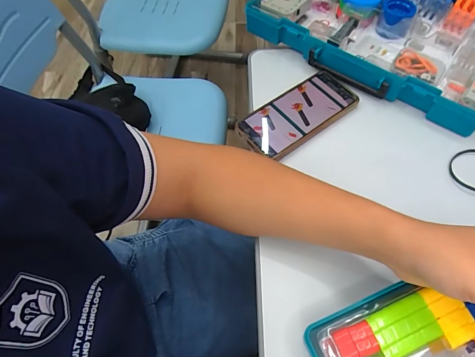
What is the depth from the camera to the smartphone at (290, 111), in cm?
40.6
